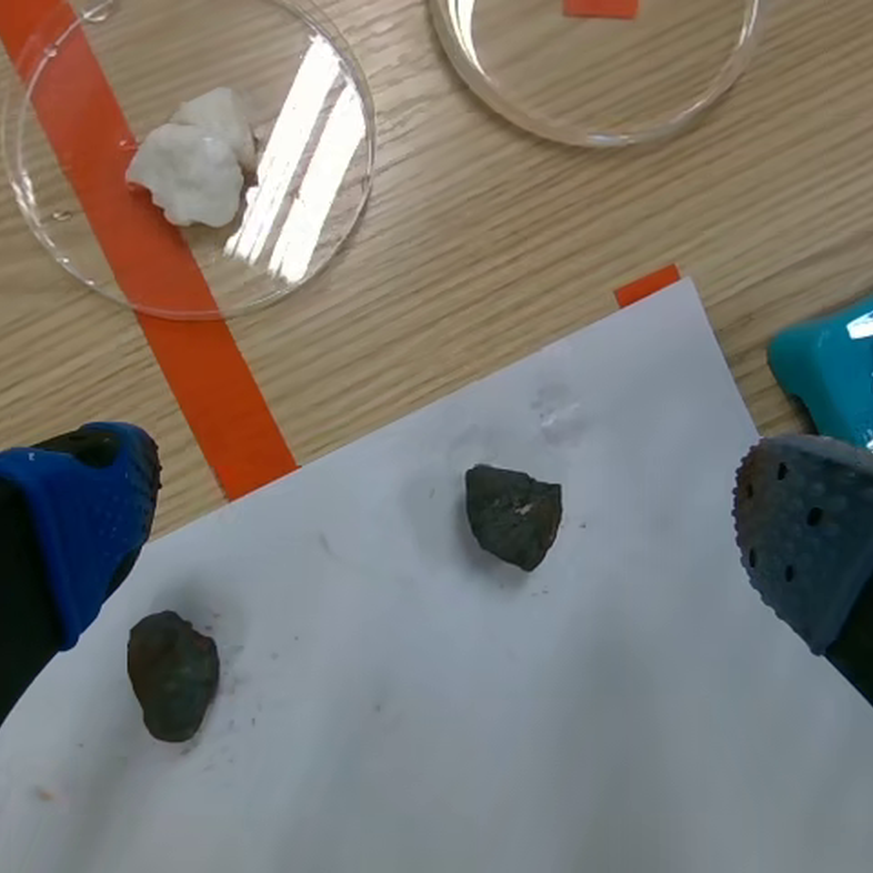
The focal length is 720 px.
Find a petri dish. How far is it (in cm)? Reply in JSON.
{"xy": [108, 68], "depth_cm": 18.3}
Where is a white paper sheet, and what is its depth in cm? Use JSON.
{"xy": [430, 708], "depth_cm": 18.2}
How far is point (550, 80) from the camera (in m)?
0.191
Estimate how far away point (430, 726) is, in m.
0.182
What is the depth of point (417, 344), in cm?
18.6
